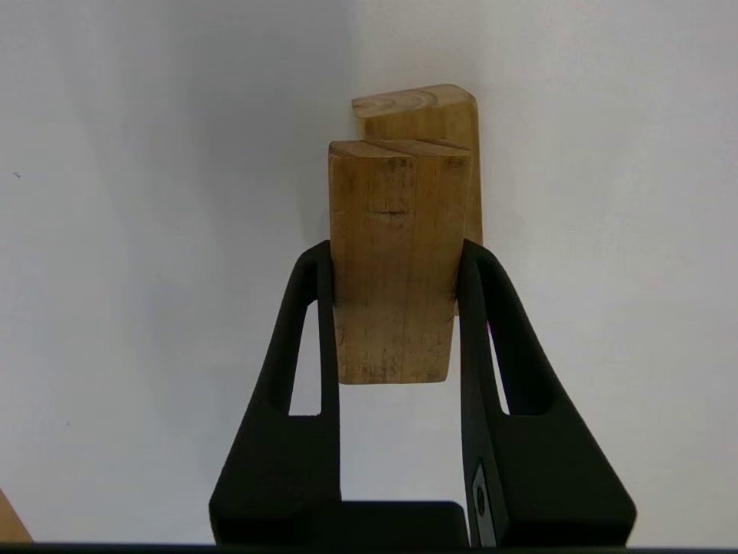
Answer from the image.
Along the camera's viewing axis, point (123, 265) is 20.2 cm out.
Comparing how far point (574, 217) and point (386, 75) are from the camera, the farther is point (574, 217).
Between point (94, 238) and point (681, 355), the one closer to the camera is point (94, 238).
